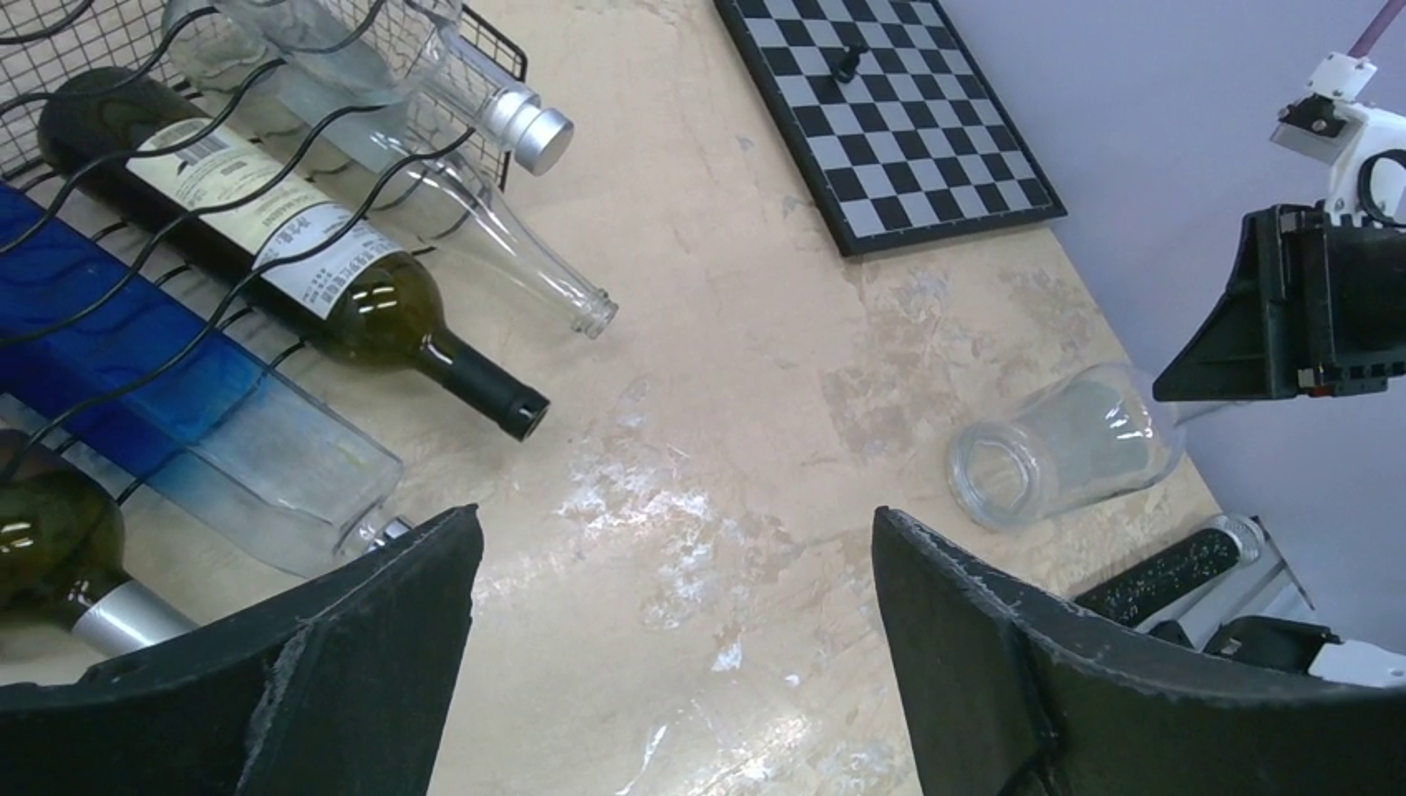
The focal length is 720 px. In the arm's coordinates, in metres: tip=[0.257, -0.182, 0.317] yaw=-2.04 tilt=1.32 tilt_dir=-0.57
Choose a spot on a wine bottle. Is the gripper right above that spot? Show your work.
Wine bottle: pixel (221, 435)
Going straight down, the gripper lands at: (495, 668)
Error right in the image ≈ -0.145 m
Error up in the image ≈ 0.089 m
Image right, in the arm's axes = (cos(yaw), sin(yaw)) = (cos(-2.04), sin(-2.04)) = (-0.452, -0.892)
Image up, in the arm's axes = (-sin(yaw), cos(yaw)) = (0.892, -0.452)
Move = error right × image right + error up × image up = -0.145 × (-0.452, -0.892) + 0.089 × (0.892, -0.452) = (0.145, 0.089) m
Target = tip + move = (0.257, -0.182) + (0.145, 0.089) = (0.402, -0.093) m
Distance to move = √(0.145² + 0.089²) = 0.170 m
Lined up (within 0.02 m)? 0.170 ≥ 0.02, so no
